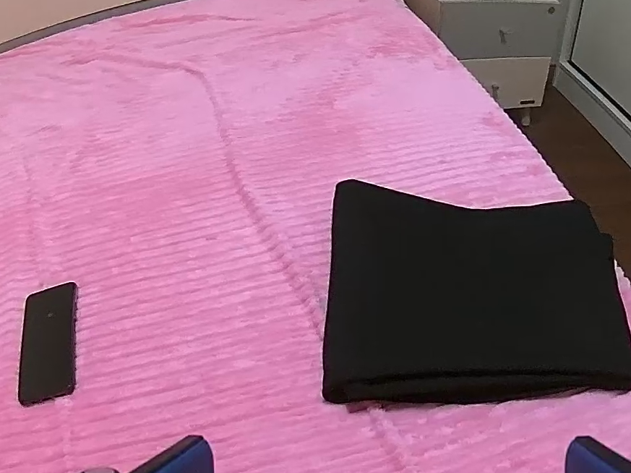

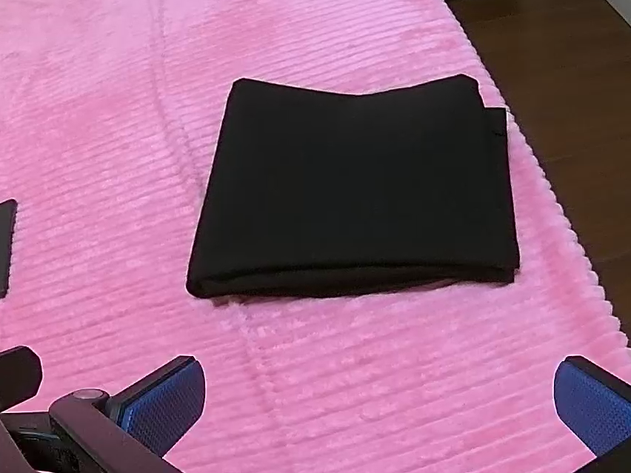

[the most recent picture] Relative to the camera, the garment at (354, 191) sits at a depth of 57.4 centimetres.
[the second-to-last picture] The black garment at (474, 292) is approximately 32.7 centimetres in width.
